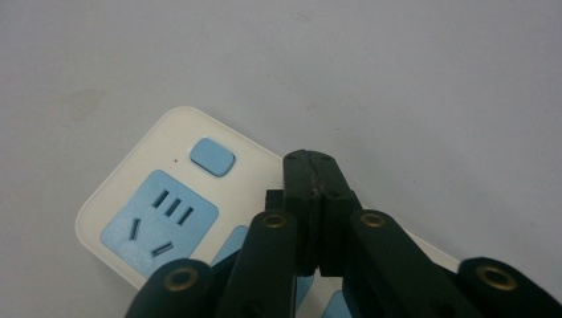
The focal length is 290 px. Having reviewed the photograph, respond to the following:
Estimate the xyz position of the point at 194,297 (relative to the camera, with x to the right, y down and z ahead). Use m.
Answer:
(-0.016, 0.026, 0.053)

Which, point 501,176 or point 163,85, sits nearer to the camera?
point 501,176

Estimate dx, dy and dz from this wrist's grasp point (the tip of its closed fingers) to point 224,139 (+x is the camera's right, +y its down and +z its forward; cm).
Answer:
(-3.2, -1.4, 0.9)

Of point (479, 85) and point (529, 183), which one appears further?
point (479, 85)

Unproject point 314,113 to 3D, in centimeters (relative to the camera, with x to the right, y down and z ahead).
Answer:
(1.9, -2.5, 15.8)

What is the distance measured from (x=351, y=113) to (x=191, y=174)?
0.091 meters

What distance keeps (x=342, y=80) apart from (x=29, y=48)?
0.645 ft

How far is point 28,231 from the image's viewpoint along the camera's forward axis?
13.8 centimetres

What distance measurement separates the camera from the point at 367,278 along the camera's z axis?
0.062m

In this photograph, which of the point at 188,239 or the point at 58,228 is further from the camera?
the point at 58,228

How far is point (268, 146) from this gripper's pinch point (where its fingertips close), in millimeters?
44

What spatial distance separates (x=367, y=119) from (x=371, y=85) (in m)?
0.023

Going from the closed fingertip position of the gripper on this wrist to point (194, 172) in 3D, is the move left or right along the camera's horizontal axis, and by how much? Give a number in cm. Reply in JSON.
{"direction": "left", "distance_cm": 4.4}

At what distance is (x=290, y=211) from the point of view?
78 millimetres

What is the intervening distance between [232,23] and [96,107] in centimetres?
9.7

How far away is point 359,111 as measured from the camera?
158 millimetres

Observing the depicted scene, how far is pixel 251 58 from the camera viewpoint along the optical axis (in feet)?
0.568

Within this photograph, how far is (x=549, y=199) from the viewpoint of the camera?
138mm

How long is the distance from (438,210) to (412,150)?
0.105 ft

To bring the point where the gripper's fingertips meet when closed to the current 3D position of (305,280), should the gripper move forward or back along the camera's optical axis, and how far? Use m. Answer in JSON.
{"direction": "back", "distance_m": 0.023}

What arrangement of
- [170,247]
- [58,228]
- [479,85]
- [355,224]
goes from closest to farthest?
[355,224] < [170,247] < [58,228] < [479,85]

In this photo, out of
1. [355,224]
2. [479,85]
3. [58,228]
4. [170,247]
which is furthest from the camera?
[479,85]

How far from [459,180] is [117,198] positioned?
0.156 meters

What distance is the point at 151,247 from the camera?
0.347 feet

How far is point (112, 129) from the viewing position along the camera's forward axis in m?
0.158

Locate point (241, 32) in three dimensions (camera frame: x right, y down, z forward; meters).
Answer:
(-0.024, -0.080, 0.181)

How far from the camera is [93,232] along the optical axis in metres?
0.109
